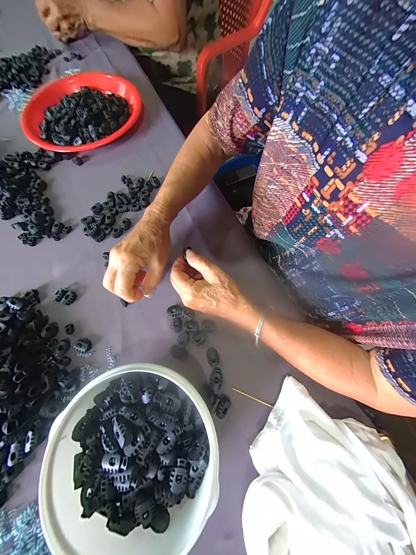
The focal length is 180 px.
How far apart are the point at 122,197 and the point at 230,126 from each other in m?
0.219

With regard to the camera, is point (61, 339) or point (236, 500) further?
point (61, 339)

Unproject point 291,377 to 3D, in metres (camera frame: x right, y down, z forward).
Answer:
(0.115, 0.137, 0.252)

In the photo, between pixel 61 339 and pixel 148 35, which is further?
pixel 148 35

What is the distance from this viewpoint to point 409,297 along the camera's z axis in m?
0.169

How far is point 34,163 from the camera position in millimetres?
380

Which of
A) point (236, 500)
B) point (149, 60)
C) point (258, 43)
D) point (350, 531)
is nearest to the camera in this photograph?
point (350, 531)

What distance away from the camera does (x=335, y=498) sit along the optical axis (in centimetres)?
17.5

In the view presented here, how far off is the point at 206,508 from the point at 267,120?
0.408 meters

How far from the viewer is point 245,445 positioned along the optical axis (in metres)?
0.235

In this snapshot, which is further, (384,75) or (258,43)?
(258,43)

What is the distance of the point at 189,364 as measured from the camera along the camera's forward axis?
264 mm

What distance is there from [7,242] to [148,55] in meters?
0.676

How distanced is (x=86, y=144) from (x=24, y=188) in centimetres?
14.9

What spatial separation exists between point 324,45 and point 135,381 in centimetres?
35.1

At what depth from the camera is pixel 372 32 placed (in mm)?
133

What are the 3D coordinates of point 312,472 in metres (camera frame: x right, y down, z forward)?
(0.109, 0.203, 0.190)

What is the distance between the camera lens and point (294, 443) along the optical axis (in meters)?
0.210

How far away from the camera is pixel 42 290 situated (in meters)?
0.304

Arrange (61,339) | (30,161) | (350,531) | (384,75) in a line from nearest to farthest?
(384,75) < (350,531) < (61,339) < (30,161)

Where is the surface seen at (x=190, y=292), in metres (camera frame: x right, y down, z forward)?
(-0.022, 0.019, 0.233)

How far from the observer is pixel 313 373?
0.224 metres

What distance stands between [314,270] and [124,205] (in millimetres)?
343
